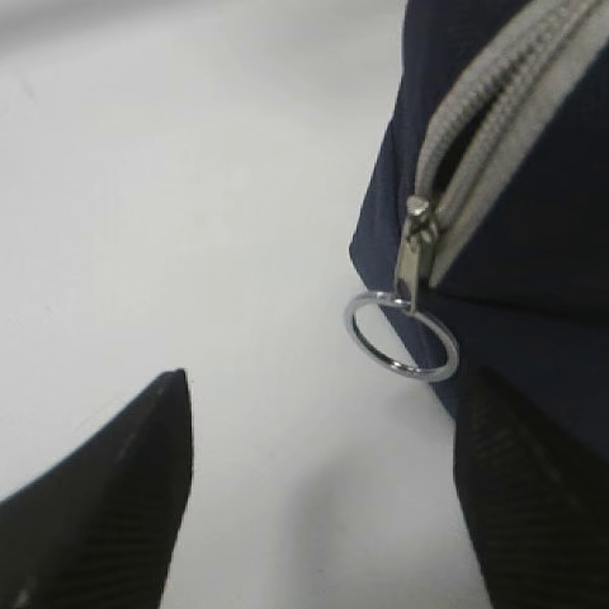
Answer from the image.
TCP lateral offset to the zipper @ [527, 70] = right by 3.2 centimetres
